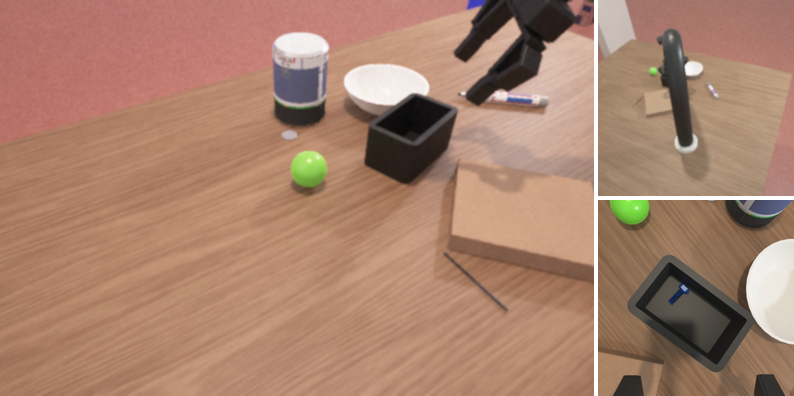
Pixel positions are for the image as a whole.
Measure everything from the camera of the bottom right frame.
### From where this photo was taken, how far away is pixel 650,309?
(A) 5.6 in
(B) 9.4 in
(B)

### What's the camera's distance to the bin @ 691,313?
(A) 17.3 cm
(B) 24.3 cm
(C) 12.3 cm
(B)

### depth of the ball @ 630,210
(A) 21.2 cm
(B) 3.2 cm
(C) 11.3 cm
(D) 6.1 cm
(A)

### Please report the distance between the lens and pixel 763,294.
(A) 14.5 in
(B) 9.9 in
(B)

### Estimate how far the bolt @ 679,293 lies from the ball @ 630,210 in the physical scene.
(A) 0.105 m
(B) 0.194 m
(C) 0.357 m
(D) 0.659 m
(A)

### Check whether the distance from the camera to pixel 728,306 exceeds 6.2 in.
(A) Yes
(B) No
(A)

